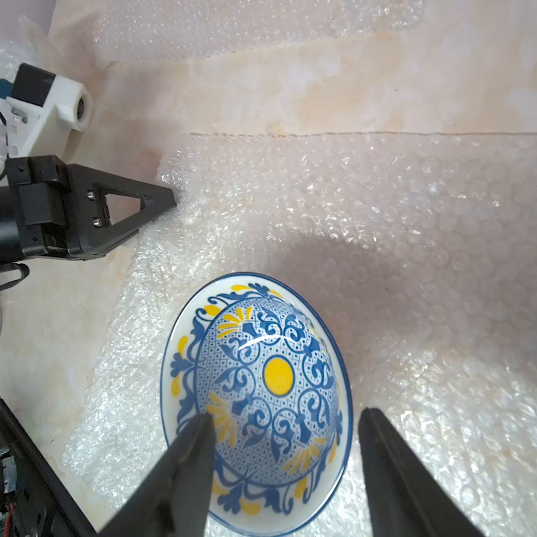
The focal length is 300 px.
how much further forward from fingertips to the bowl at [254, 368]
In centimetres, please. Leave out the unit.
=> 8.5
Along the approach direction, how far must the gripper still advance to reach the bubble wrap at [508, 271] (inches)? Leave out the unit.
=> 3.0
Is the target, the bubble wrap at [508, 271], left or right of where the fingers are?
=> right
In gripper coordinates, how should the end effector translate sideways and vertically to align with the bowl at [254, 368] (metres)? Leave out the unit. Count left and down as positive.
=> (0.024, 0.058)
